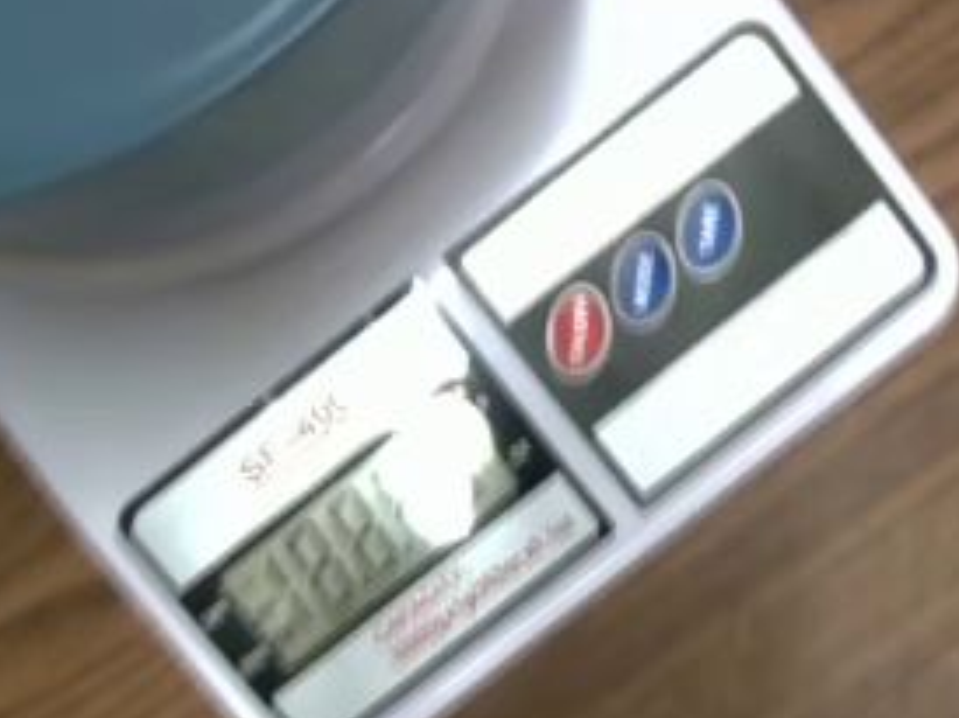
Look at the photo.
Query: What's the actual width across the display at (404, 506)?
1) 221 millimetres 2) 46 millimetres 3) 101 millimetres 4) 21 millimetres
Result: 4
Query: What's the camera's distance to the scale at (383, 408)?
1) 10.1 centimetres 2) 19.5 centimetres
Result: 2
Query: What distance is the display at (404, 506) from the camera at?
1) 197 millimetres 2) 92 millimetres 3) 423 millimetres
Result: 1
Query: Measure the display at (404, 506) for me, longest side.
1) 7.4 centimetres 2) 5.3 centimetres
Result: 2
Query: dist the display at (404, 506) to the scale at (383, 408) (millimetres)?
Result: 17 millimetres.
